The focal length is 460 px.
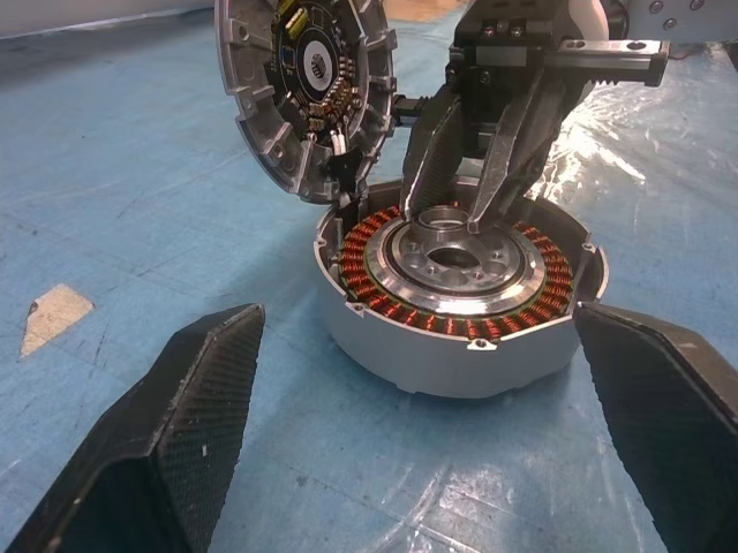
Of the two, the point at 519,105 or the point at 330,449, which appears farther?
the point at 519,105

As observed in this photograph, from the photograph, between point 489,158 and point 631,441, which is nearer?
point 631,441

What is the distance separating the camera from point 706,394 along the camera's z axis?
6.3cm

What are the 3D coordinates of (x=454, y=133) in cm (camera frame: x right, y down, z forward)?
(3.2, -5.6, 17.4)

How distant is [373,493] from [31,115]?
37.1 cm

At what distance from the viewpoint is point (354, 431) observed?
134 mm

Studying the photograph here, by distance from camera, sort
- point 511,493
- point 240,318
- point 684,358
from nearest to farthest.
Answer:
point 684,358 → point 240,318 → point 511,493

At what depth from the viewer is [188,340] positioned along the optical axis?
3.08 inches

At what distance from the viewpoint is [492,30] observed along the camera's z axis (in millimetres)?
159

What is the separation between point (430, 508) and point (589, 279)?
3.45 inches

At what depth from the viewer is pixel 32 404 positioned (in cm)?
13.9

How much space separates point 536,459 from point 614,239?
0.434ft

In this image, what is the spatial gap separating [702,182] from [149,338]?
30.4 cm

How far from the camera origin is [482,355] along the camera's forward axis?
119mm

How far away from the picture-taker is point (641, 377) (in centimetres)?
7.6

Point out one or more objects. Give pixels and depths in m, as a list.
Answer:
- housing (461, 288): 0.140 m

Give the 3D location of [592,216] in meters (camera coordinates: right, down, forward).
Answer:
(0.114, -0.033, 0.233)

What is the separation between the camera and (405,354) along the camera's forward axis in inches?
4.88
